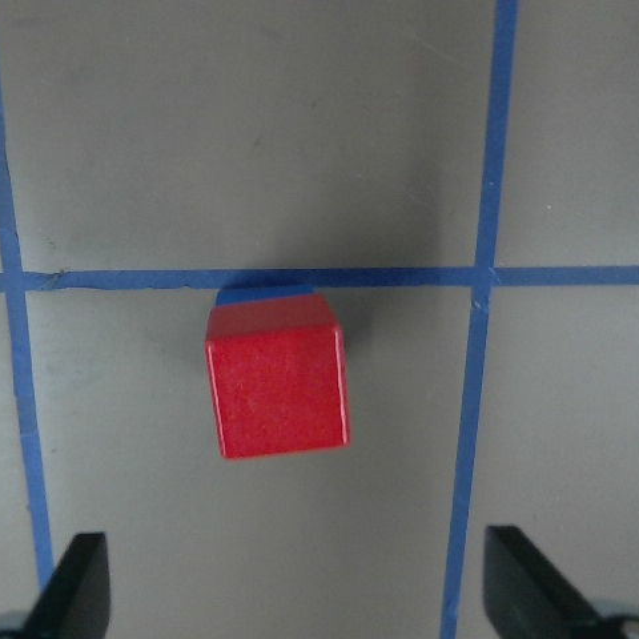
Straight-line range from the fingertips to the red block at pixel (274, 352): 0.082 meters.
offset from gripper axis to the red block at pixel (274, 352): 0.002 meters to the left / 0.038 meters up.
